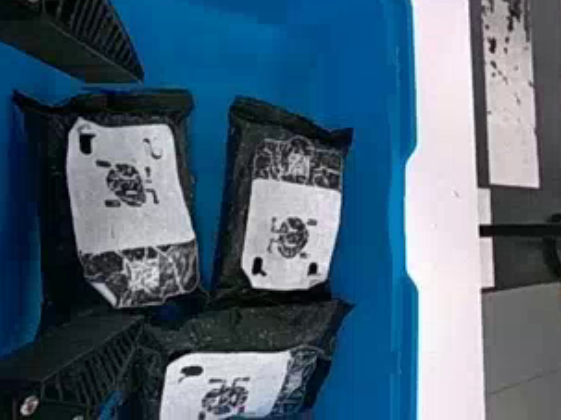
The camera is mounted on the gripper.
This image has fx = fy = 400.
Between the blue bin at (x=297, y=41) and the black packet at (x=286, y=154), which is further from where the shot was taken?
blue bin

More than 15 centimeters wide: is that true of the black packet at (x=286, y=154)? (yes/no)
no

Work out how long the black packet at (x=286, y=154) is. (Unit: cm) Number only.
11.3

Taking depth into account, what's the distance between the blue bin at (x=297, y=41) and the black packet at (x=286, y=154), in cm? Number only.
10.8

